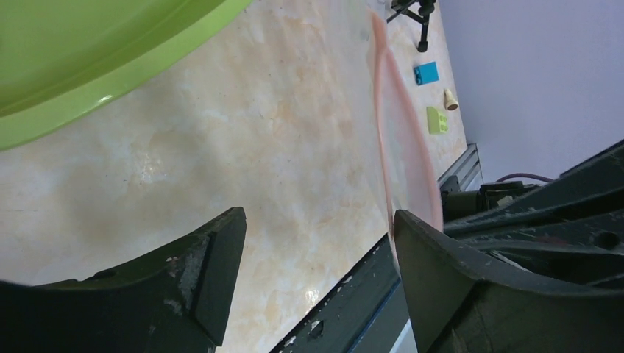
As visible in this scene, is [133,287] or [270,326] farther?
[270,326]

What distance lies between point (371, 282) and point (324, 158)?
0.16 m

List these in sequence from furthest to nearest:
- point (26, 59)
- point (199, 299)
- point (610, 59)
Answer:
point (610, 59) → point (26, 59) → point (199, 299)

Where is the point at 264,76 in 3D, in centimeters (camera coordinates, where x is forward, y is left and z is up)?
(27.2, 4.5, 8.5)

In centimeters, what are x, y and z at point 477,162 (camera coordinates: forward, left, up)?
(78.0, -39.6, 3.6)

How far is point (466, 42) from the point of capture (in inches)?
28.07

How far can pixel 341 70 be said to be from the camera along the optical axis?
36.4cm

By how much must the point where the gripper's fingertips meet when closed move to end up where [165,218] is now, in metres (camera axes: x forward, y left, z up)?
(0.048, 0.095, -0.007)

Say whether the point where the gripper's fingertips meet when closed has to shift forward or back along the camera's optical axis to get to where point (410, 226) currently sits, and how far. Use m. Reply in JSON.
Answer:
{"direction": "back", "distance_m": 0.028}

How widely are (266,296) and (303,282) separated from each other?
4.4cm

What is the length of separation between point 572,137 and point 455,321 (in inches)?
30.33

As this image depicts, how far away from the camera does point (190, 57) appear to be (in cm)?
22.1

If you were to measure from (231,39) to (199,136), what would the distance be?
86 mm

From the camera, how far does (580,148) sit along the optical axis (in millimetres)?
655

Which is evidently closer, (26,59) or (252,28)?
(26,59)

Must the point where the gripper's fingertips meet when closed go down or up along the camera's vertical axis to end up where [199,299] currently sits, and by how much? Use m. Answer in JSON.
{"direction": "down", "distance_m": 0.018}

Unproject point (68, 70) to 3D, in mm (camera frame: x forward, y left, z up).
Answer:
(161, 128, 54)

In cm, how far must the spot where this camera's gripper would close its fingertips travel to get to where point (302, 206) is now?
14.4

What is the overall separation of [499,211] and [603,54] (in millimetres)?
661

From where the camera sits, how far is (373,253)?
0.38 m

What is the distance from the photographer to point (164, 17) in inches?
7.90

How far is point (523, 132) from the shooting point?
0.71 metres

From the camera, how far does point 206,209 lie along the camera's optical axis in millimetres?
219

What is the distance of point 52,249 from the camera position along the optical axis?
0.15 metres

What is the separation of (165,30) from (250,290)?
181 mm

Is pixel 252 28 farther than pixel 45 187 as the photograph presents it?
Yes

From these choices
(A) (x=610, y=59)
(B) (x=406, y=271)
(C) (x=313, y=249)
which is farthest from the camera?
(A) (x=610, y=59)
